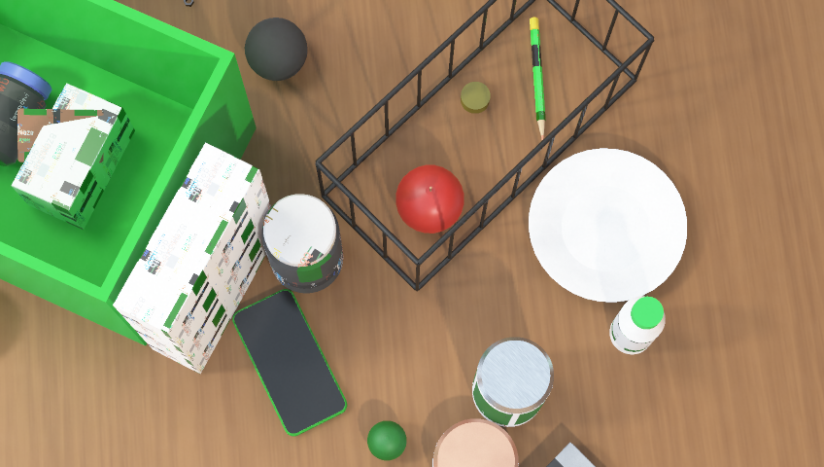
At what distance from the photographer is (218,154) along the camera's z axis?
138.7cm

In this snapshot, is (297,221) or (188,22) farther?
(188,22)

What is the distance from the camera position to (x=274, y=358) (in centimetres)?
156.1

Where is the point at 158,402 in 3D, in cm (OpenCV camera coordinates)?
(-25.9, 17.2, 155.7)

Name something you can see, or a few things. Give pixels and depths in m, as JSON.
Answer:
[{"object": "jar", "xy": [303, 243], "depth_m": 1.470}, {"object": "bottle", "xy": [637, 325], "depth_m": 1.476}]

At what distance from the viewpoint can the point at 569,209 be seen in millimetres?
1607

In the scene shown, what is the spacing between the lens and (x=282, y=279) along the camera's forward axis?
5.096 feet

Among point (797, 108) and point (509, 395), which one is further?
point (797, 108)

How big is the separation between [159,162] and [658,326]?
1.806 feet

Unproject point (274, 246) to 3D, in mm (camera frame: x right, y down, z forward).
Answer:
(-133, 13, 1469)

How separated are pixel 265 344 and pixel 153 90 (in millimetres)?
305

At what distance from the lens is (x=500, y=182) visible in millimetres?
1491

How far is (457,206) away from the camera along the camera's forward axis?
1559 millimetres

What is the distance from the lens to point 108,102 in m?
1.554

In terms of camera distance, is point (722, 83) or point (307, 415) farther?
point (722, 83)

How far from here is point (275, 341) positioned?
5.136ft

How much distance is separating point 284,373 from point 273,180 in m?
0.208

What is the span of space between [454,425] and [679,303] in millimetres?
273
